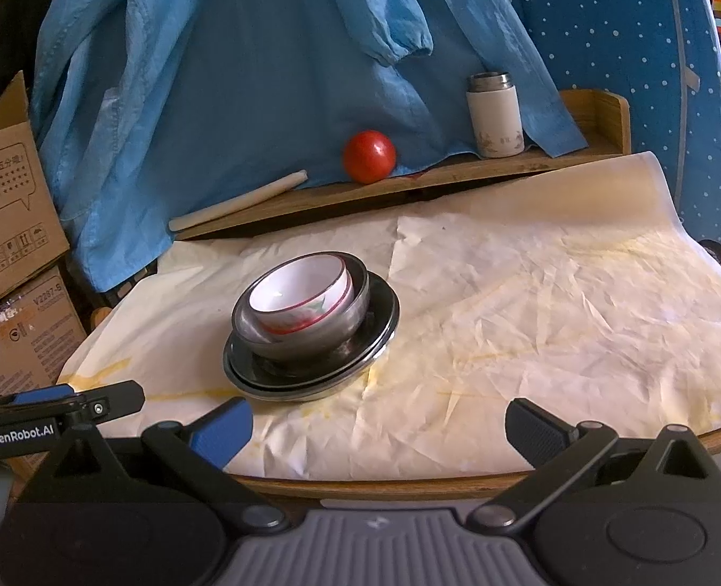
Question: What's the 3D distance the spot at pixel x=208, y=22 to the spot at pixel x=632, y=218?
a. 134.3 cm b. 62.4 cm
Answer: b. 62.4 cm

Question: Which of these two is further from the camera: the spot at pixel x=711, y=377, the spot at pixel x=271, y=362?
a. the spot at pixel x=271, y=362 b. the spot at pixel x=711, y=377
Answer: a. the spot at pixel x=271, y=362

Question: what depth is the spot at pixel x=632, y=218 at
a. 37.3 cm b. 60.9 cm c. 22.8 cm
Answer: a. 37.3 cm

Question: So how far away from us is the spot at pixel x=634, y=185 in this picture?
a. 20.7 cm b. 64.2 cm c. 36.4 cm
Answer: c. 36.4 cm

